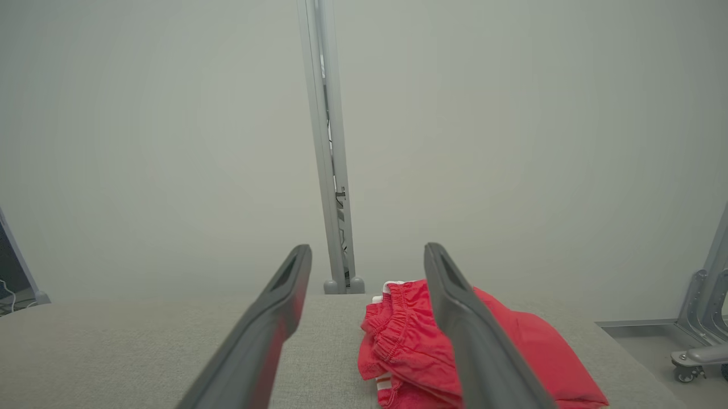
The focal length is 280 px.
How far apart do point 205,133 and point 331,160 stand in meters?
0.309

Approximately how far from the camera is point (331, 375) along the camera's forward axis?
0.296 meters

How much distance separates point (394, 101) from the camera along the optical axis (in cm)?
63.3

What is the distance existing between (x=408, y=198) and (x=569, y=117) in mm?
401

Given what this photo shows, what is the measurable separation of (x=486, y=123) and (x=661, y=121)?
15.68 inches

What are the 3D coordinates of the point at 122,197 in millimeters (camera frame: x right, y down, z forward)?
(-638, -80, 724)

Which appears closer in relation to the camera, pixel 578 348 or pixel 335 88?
pixel 578 348

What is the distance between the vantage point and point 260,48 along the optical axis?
611 mm

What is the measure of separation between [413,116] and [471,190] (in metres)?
0.226

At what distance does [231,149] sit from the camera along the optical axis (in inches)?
26.68

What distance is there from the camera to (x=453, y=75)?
607mm

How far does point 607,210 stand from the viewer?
26.25 inches

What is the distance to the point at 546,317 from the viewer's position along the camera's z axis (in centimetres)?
38.7

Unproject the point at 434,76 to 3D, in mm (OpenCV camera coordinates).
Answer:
(158, -334, 611)

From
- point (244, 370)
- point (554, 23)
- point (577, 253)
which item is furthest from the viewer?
point (577, 253)

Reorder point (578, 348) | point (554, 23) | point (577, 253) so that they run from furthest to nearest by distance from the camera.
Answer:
point (577, 253) → point (554, 23) → point (578, 348)

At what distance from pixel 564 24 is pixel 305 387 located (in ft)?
2.660

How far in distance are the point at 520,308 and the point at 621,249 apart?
520mm

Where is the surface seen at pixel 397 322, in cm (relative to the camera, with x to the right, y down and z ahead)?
(3.3, 9.0, 26.2)

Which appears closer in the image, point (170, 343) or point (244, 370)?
point (244, 370)

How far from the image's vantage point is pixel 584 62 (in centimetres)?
57.7

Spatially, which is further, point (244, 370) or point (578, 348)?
point (578, 348)

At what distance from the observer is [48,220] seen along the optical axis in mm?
753
